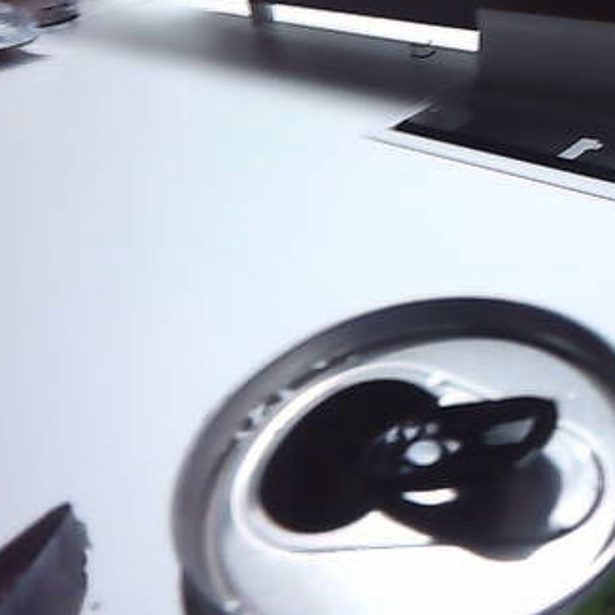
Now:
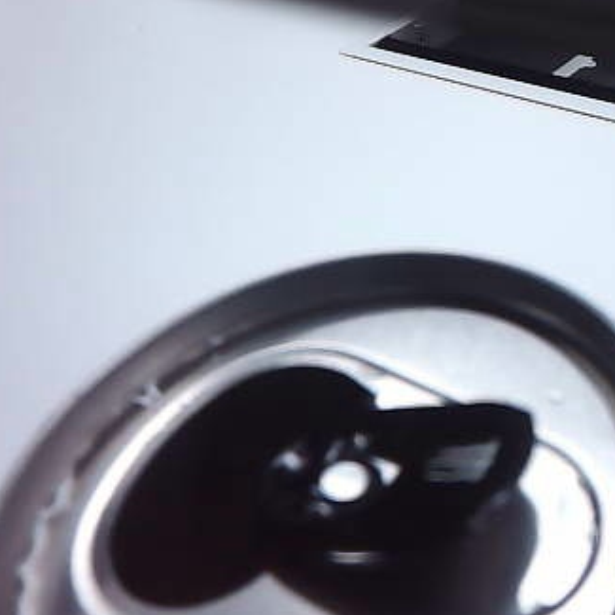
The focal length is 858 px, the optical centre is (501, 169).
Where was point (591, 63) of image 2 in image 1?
[596, 145]
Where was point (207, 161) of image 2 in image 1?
[234, 236]
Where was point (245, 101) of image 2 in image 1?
[270, 179]
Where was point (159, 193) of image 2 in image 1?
[189, 265]
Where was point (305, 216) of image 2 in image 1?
[325, 287]
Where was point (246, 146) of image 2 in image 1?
[271, 222]
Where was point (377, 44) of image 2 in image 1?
[395, 127]
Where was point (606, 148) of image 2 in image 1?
[609, 226]
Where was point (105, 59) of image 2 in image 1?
[139, 140]
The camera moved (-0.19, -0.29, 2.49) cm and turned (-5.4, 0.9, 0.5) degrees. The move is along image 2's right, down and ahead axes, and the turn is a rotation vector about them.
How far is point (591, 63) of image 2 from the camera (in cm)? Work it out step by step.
In image 1: (596, 145)
Lens distortion: small
Without the rotation = (596, 145) rotated by (5.4, -0.9, -0.5) degrees = (582, 63)
Shift in x = 582 - 591 = -9 px, too small to triangulate
Depth ≈ 45.7 cm
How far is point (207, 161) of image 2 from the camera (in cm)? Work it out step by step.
In image 1: (234, 236)
Lens distortion: small
Without the rotation = (234, 236) rotated by (5.4, -0.9, -0.5) degrees = (220, 158)
Shift in x = 220 - 207 = 13 px
Pixels from centre = 220 - 501 = -281 px
Depth = (focal length · move right - pixels from centre · move ahead) / shift = (858 · (-0.19) - (-281) · 2.49) / 13 = (-163.02 - (-699.69)) / 13 = 536.67 / 13 = 41.3 cm
